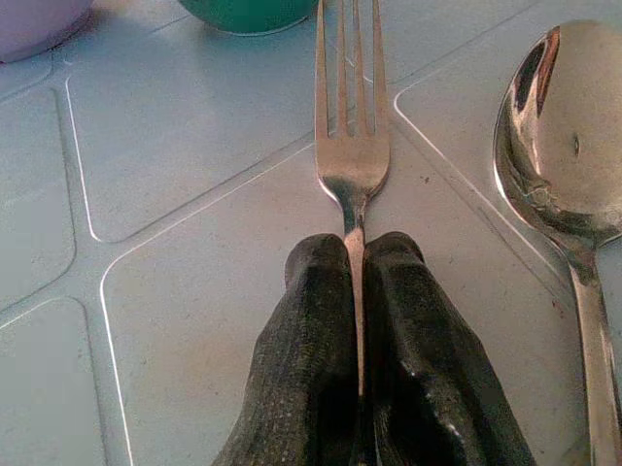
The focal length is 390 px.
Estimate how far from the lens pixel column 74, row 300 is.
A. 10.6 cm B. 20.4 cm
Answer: A.
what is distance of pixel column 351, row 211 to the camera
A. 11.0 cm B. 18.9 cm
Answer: A.
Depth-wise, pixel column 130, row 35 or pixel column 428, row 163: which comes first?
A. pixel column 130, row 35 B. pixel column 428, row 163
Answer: B.
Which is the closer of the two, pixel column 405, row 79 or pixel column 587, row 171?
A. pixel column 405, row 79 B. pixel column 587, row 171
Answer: B.
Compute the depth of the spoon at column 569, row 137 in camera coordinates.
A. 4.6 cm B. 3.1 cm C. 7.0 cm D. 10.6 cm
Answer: D.
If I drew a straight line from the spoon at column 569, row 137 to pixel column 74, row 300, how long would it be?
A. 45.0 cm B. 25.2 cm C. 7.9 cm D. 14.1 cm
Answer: D.
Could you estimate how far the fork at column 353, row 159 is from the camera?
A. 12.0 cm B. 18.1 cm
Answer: A.
